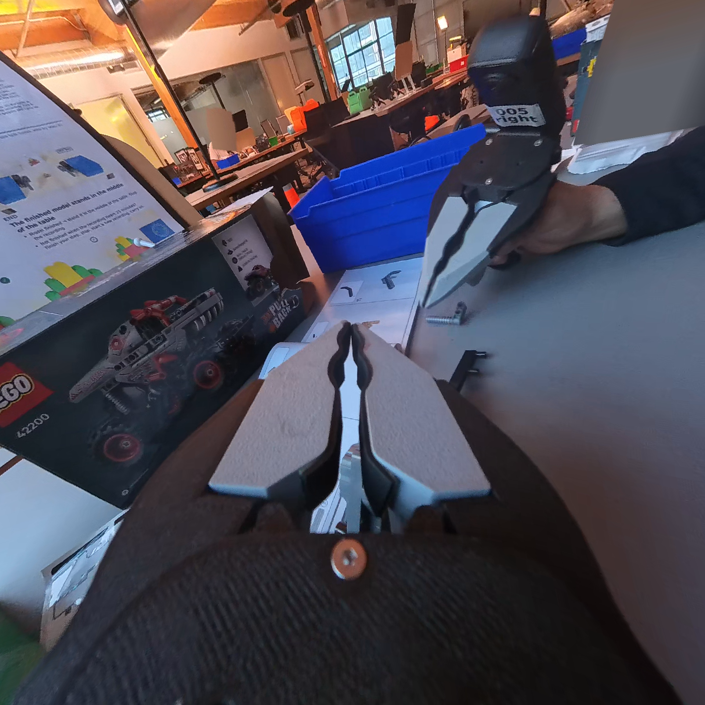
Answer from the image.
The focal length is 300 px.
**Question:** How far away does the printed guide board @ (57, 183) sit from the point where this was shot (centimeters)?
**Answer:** 32.6 centimeters

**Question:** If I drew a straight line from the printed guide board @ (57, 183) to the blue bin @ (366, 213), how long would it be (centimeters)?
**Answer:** 35.0 centimeters

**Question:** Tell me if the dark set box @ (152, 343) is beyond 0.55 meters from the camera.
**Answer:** no

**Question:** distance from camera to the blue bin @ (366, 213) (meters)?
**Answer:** 0.396 meters

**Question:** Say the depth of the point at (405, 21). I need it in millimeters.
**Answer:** 2488 millimeters

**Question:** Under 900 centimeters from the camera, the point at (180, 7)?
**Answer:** yes

